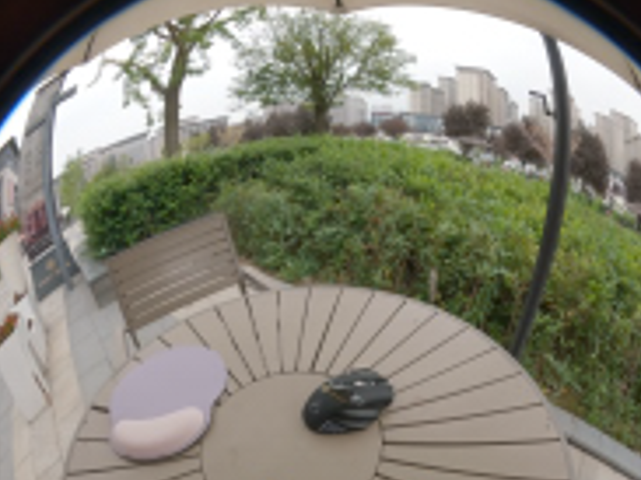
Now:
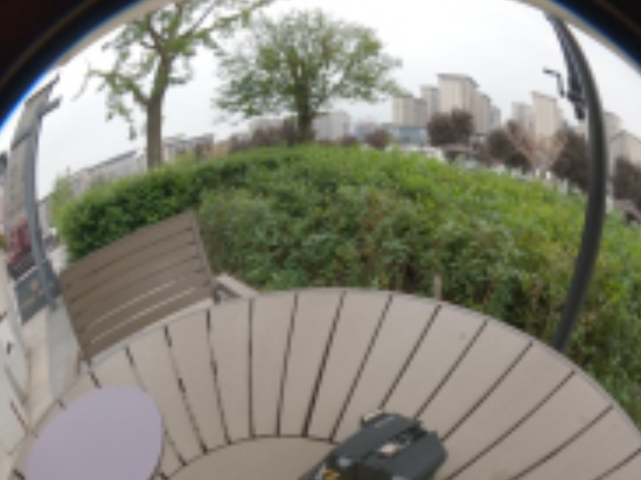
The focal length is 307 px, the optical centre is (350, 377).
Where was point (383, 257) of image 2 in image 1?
[386, 251]
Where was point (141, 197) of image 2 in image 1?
[162, 184]
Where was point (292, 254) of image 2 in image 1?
[305, 243]
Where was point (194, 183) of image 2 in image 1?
[212, 173]
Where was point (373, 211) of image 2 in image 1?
[378, 209]
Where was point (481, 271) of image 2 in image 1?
[471, 268]
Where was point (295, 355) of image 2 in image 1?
[308, 330]
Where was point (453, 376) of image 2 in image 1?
[402, 345]
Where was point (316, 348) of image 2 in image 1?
[321, 326]
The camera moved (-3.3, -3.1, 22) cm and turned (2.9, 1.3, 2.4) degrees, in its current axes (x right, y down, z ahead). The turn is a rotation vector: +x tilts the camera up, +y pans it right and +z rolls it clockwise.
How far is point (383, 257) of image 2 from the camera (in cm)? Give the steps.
Same point in image 1: (386, 251)
Lens distortion: too large to triangulate
Depth by eye ≈ 164.5 cm
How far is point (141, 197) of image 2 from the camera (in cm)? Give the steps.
Same point in image 1: (162, 184)
Lens distortion: too large to triangulate
Depth by eye ≈ 211.9 cm
